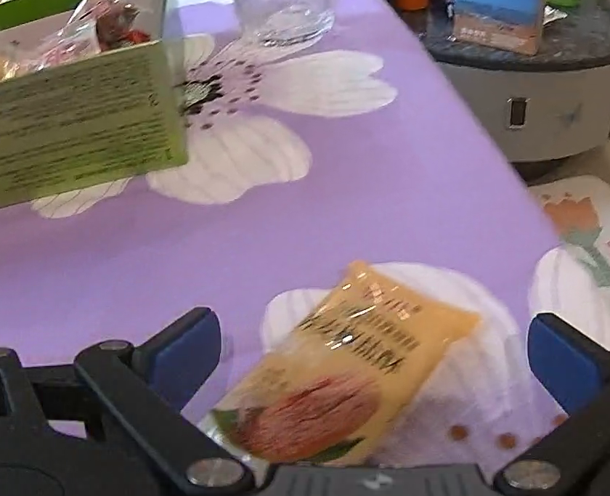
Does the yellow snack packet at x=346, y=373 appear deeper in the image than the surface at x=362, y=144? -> No
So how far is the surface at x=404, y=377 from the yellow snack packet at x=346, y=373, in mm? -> 16 mm
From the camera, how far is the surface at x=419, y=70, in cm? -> 31.4 cm
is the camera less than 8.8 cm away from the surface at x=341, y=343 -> No
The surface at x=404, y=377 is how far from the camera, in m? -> 0.149 m
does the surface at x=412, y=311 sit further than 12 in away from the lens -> No
